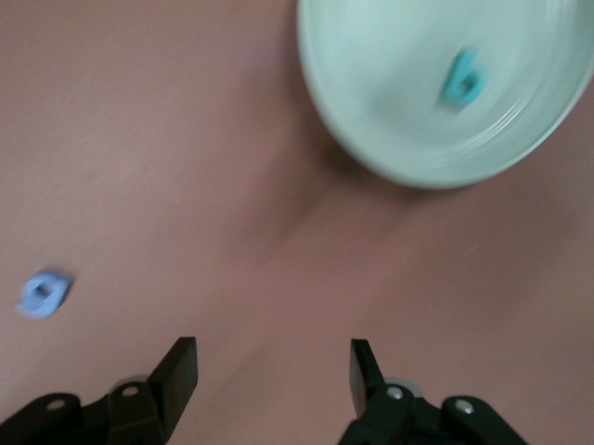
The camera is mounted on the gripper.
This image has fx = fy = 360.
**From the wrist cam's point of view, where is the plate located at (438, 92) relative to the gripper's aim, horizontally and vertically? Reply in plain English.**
Aligning the claw with the plate located at (438, 92) in the gripper's own frame takes 11 centimetres to the right and 14 centimetres up.

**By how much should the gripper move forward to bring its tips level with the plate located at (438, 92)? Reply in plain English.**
The axial distance from the jaws to the plate located at (438, 92) is 10 centimetres.

